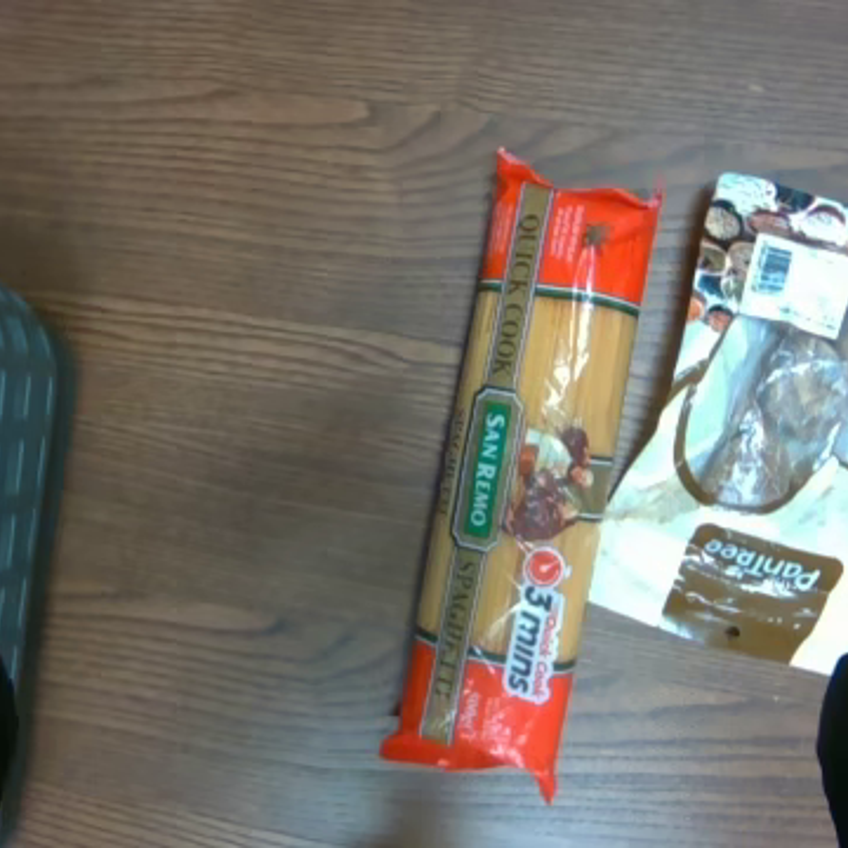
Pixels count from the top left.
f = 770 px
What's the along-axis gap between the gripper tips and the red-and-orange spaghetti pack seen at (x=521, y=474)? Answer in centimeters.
About 25.0cm along the axis.
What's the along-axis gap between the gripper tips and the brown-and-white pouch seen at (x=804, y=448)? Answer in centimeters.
About 25.5cm along the axis.
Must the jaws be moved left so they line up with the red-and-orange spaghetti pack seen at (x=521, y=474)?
no
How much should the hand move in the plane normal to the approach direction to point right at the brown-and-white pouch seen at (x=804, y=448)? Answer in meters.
Move 0.192m right and 0.099m down.
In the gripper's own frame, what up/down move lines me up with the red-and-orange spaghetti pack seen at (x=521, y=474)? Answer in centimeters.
Move 11.1cm down.
